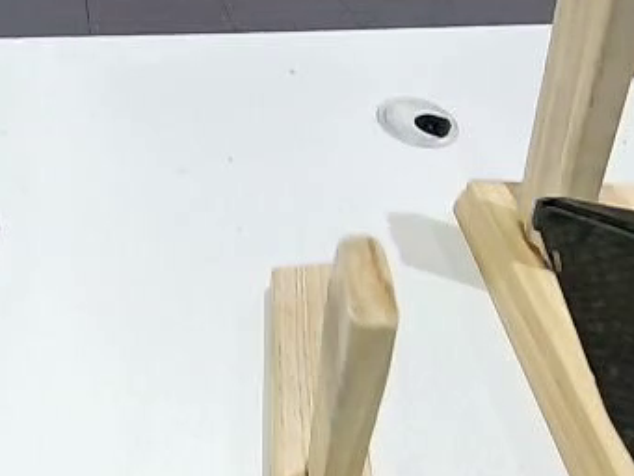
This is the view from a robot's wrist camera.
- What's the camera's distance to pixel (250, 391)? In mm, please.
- ~247 millimetres
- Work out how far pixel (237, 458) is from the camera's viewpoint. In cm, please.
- ~22.7 centimetres
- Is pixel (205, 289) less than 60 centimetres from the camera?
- yes
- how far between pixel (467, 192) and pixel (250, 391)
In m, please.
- ~0.186 metres
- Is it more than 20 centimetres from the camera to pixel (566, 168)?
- yes
